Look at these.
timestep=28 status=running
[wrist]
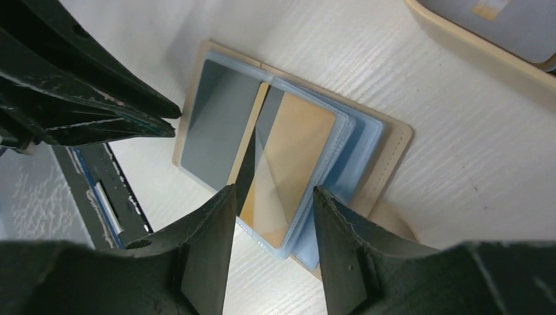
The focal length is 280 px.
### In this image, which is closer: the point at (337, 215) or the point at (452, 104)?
Should be the point at (337, 215).

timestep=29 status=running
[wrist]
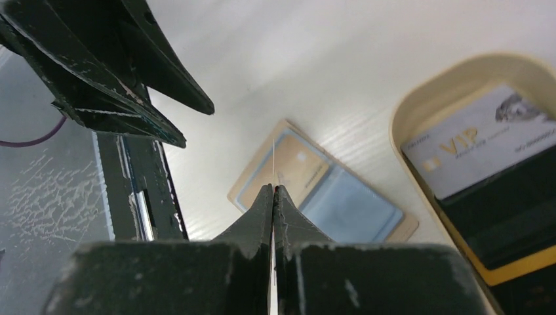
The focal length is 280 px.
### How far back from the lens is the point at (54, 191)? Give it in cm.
Its depth is about 47.1cm.

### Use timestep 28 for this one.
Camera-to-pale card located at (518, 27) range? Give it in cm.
I'd estimate 9.7cm.

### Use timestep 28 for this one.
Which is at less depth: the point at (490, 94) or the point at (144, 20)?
The closer one is the point at (490, 94).

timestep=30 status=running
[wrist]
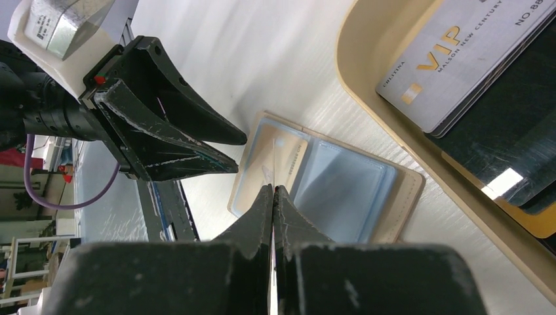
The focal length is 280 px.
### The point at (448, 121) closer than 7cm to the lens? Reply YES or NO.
NO

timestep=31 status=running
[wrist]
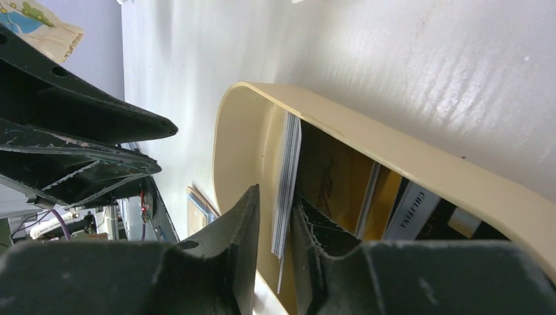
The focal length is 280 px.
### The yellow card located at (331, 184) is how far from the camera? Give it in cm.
Around 15.4cm.

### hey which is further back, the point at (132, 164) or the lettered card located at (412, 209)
My answer is the point at (132, 164).

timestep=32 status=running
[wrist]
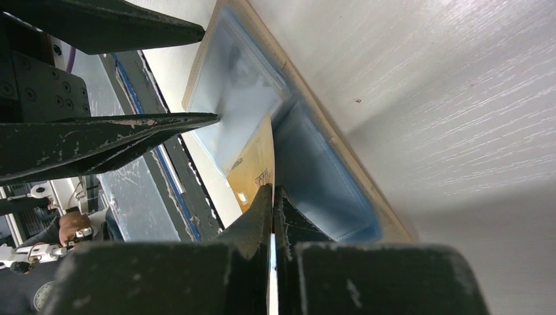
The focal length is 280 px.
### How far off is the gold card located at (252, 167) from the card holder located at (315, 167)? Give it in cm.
Estimated: 4.2cm.

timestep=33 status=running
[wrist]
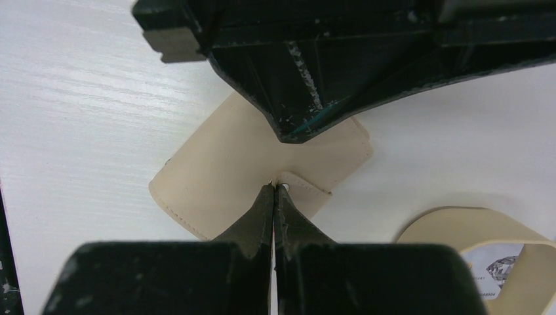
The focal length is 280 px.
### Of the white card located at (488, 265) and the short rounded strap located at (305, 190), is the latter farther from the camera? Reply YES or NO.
NO

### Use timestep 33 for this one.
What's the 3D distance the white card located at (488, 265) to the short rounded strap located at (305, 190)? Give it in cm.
Close to 15.6cm.

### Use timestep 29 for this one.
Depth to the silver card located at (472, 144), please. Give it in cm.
Roughly 20.5cm from the viewpoint.

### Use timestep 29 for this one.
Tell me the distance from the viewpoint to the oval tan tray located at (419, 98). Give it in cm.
Approximately 21.7cm.

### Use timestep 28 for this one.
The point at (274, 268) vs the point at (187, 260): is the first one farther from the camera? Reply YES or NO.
YES

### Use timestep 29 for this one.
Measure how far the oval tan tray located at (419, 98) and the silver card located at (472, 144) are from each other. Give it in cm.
About 5.0cm, straight-line.

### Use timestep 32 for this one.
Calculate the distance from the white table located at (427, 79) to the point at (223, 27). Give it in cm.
They're about 10.5cm apart.

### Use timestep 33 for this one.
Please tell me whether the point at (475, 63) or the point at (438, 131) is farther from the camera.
The point at (438, 131) is deeper.

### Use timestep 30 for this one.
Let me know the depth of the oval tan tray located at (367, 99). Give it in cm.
It's 15.7cm away.

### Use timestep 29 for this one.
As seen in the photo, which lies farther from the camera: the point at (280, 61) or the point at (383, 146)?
I'd go with the point at (280, 61).

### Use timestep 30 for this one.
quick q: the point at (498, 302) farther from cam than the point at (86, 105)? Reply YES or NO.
NO

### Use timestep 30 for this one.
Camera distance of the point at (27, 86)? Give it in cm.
Maybe 22.4cm.

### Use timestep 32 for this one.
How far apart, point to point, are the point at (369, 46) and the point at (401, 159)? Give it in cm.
Around 4.4cm.

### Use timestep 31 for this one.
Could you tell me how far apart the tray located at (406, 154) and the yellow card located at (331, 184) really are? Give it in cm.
Estimated: 6.1cm.

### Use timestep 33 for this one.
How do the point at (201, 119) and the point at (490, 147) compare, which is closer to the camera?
That would be the point at (201, 119).

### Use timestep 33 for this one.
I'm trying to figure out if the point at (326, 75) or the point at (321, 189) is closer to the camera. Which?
The point at (326, 75) is nearer the lens.

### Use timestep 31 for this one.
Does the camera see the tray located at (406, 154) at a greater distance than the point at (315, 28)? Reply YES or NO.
NO

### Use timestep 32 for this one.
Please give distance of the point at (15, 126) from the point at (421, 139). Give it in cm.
Close to 14.8cm.

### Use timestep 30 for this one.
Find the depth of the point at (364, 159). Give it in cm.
About 18.5cm from the camera.

